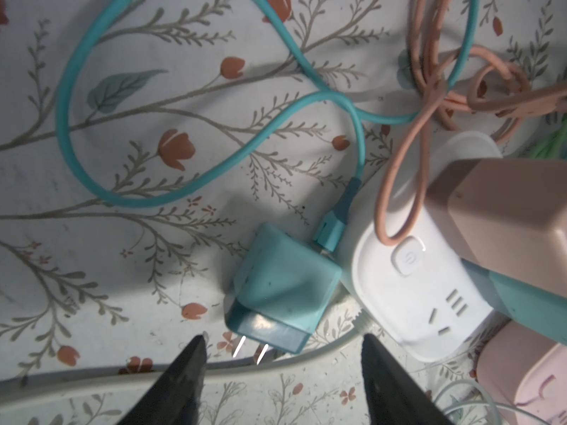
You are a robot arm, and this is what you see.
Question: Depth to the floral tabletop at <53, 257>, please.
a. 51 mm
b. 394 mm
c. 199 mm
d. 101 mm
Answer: d.

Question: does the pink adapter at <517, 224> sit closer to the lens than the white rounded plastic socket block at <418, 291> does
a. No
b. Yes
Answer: b.

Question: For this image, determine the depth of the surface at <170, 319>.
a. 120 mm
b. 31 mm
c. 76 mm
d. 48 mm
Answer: a.

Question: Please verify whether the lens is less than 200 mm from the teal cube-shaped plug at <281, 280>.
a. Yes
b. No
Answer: a.

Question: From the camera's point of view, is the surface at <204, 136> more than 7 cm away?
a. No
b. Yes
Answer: b.

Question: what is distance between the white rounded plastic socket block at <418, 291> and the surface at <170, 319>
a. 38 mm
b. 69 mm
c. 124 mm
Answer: c.

